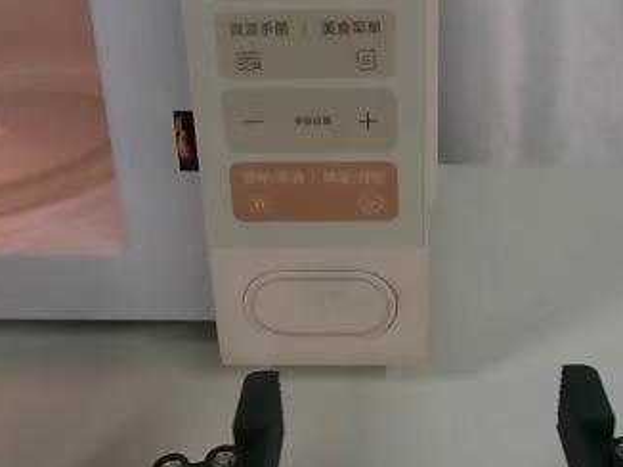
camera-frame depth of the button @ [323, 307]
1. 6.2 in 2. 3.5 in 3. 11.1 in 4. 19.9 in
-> 3.
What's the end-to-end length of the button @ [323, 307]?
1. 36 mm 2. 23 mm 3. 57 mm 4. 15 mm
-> 3.
